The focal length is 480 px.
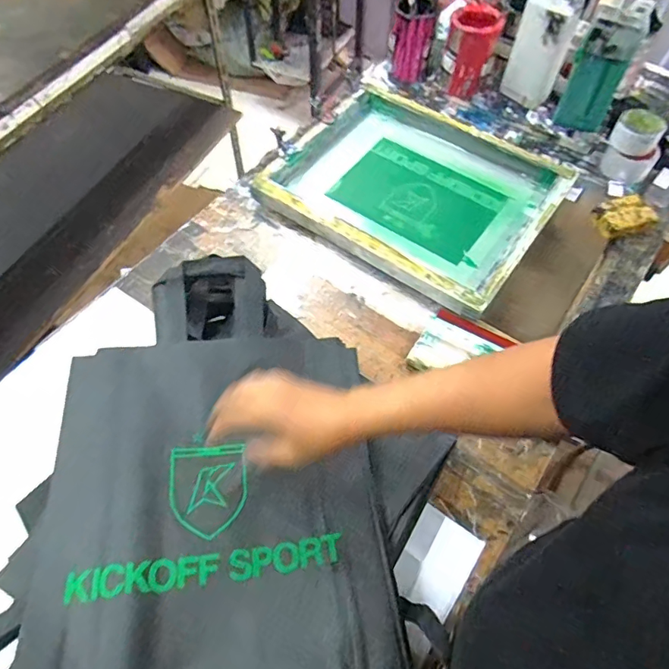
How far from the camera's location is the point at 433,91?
113.1 centimetres

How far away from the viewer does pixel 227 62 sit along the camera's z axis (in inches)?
97.26

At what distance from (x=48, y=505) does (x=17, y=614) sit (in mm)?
115

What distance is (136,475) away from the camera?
1.900 feet

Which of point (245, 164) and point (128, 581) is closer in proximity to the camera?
point (128, 581)

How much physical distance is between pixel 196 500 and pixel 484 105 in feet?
3.290

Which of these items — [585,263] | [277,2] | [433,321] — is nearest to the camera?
[433,321]

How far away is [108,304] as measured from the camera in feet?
2.739

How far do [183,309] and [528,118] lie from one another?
0.880 metres

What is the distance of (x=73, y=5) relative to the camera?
1.251m

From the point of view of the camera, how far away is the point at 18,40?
1268 mm

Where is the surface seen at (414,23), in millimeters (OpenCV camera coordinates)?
(176, -685, 1048)

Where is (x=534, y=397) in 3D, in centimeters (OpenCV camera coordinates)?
(17.4, 5.5, 41.4)

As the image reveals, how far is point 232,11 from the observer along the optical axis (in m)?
2.224

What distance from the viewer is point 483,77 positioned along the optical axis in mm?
1038

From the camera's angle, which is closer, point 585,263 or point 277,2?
point 585,263

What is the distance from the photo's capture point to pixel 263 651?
47.6 cm

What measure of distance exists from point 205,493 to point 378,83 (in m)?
1.020

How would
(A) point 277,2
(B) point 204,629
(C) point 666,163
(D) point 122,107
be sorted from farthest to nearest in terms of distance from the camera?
(A) point 277,2, (D) point 122,107, (C) point 666,163, (B) point 204,629

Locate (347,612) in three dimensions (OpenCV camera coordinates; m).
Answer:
(0.014, 0.294, 0.504)

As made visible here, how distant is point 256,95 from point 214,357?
2.339m

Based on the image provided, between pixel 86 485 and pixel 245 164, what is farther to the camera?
pixel 245 164

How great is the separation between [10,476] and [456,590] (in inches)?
26.22
